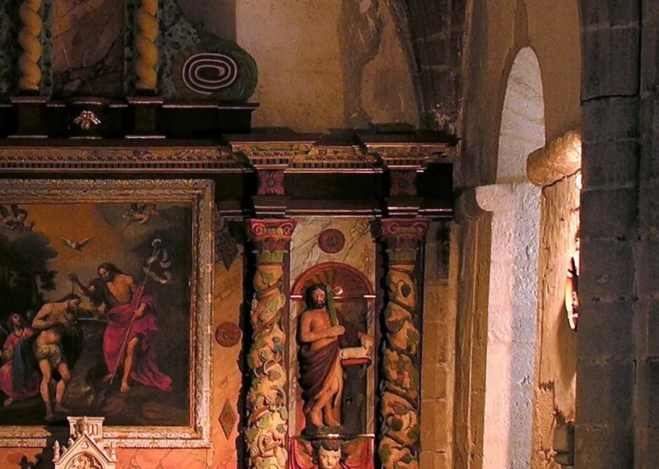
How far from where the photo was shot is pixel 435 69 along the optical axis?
1374 centimetres

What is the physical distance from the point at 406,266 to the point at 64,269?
8.44ft

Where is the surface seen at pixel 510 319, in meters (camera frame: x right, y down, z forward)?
(1.27, 0.60, 12.63)

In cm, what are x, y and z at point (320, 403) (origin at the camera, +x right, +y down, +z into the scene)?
(-7, 128, 1346)

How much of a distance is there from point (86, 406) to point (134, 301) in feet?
2.85

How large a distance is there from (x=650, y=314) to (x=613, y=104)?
1087mm

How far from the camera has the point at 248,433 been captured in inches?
524

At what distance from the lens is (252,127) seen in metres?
13.8

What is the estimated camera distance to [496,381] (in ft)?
41.6

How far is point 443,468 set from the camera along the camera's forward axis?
13.6 meters

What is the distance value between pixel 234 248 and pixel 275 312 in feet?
2.16

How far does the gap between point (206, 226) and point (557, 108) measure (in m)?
3.69

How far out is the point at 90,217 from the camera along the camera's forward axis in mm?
13474

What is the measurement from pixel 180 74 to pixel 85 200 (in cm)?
121

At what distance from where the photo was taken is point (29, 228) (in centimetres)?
1344

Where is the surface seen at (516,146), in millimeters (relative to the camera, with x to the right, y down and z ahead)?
(1296, -606, 12515)

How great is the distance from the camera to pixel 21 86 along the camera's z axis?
1345 centimetres

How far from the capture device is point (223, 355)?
13.6 m
